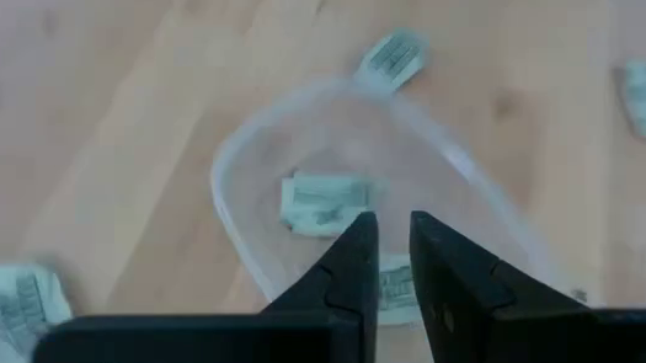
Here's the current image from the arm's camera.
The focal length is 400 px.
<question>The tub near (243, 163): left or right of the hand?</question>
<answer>Easy: left.</answer>
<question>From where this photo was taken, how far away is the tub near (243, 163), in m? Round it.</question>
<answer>I'd estimate 0.20 meters.</answer>
